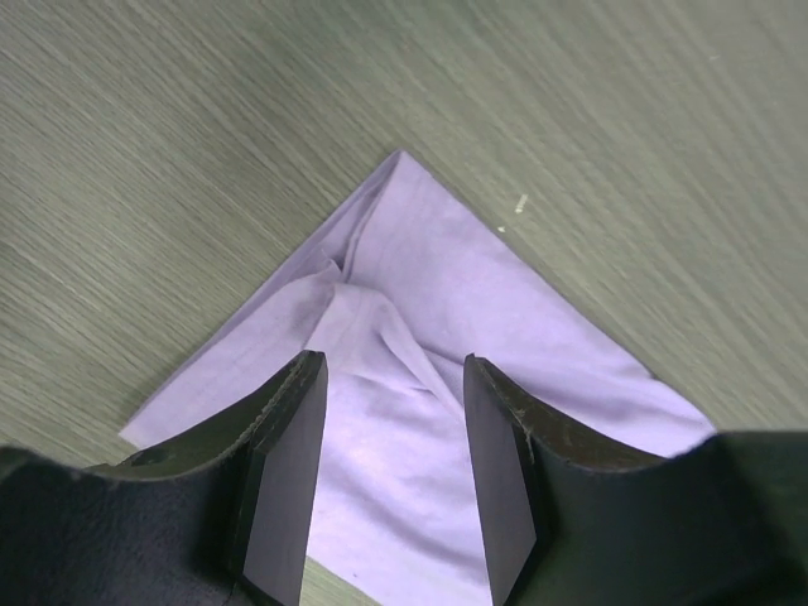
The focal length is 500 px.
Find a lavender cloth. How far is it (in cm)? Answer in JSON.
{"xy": [402, 287], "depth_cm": 25.0}
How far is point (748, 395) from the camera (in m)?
0.33
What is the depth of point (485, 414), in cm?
11.2
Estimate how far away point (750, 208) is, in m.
0.31
